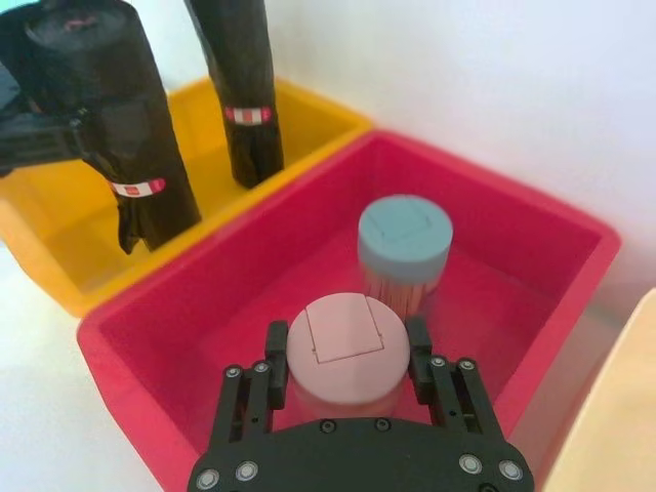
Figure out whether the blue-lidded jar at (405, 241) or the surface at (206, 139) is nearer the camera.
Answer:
Going with the blue-lidded jar at (405, 241).
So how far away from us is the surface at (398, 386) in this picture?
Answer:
Close to 0.146 m.
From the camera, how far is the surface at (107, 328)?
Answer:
0.192 m.
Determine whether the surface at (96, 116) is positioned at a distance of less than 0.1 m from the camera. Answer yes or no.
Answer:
No
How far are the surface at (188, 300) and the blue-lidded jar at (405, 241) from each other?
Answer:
Looks like 0.125 m.
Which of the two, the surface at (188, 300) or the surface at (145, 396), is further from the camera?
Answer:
The farther one is the surface at (188, 300).
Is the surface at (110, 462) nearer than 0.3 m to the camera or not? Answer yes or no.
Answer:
Yes
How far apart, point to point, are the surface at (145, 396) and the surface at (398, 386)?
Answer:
It comes to 0.103 m.
